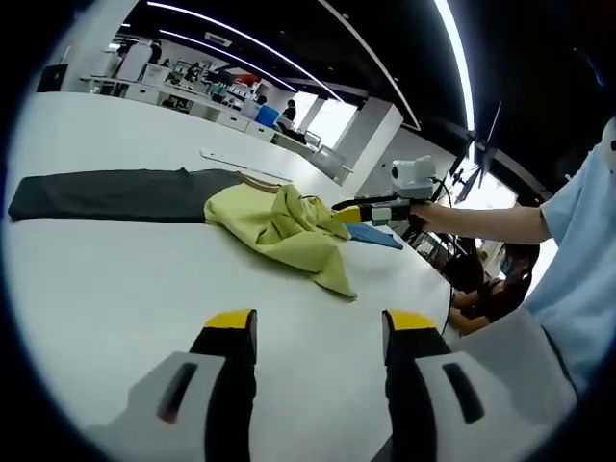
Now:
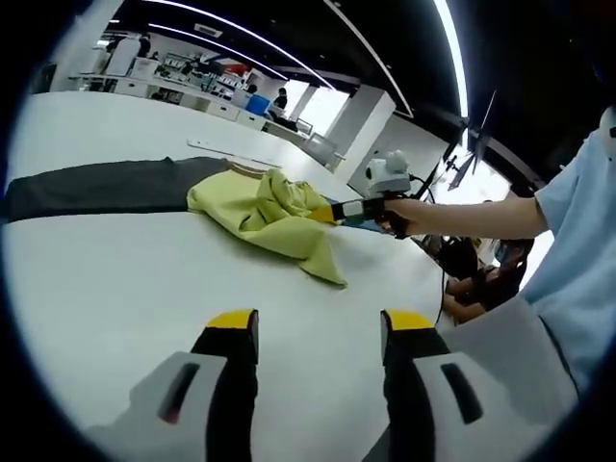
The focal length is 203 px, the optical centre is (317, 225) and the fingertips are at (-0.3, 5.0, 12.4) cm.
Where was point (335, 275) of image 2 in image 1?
[347, 288]
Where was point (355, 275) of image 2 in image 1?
[366, 288]
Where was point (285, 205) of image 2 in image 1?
[299, 220]
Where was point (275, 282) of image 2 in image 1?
[290, 294]
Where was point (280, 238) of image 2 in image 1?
[295, 252]
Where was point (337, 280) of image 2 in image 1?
[348, 293]
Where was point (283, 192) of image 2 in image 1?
[297, 208]
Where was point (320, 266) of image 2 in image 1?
[333, 279]
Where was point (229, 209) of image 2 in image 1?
[247, 222]
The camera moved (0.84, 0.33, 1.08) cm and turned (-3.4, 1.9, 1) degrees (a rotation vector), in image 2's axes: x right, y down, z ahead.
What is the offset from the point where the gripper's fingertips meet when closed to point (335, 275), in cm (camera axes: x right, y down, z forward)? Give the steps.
In image 1: (347, 288)
Lens distortion: small
Corrected for the turn = (347, 288) rotated by (3.4, -1.9, -1) degrees = (341, 274)
Shift in x = 341 - 335 = 6 px, too small to triangulate
Depth ≈ 24.2 cm
Right of the camera ≈ 2.2 cm
Down from the camera ≈ 6.2 cm
Offset = (right, down, depth) - fingertips = (2.2, 6.2, 24.2) - (-0.3, 5.0, 12.4) = (2.5, 1.2, 11.8) cm
Between the fingers? no
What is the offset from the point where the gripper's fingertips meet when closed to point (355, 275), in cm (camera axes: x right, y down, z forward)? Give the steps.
In image 1: (366, 288)
Lens distortion: small
Corrected for the turn = (366, 288) rotated by (3.4, -1.9, -1) degrees = (359, 274)
Shift in x = 359 - 355 = 4 px, too small to triangulate
Depth ≈ 29.3 cm
Right of the camera ≈ 5.6 cm
Down from the camera ≈ 7.5 cm
Offset = (right, down, depth) - fingertips = (5.6, 7.5, 29.3) - (-0.3, 5.0, 12.4) = (5.9, 2.5, 16.9) cm
Between the fingers? no
